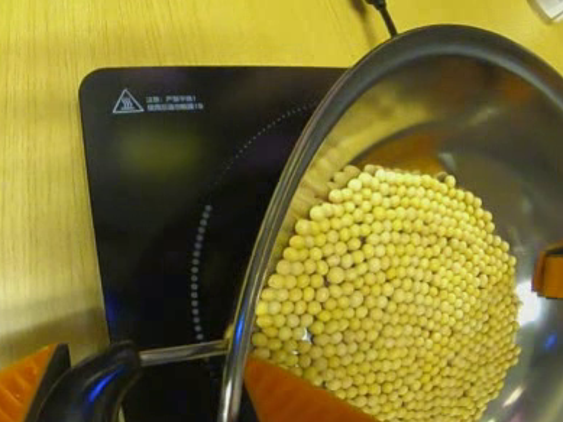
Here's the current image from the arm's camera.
### I need the depth offset of point (226,10) relative to point (284,296), please. (Unit: inches)
4.2

### Can you see whether the pot @ (445,263) or point (352,41) is farther from the camera?
point (352,41)

### Looking at this photo, what's the depth of the induction cooktop @ (170,177) (inches)?
7.7

### What distance is point (401,392) from the camera at (inches)?
7.8

### Quick one: depth of point (209,281) (inches)?
7.6

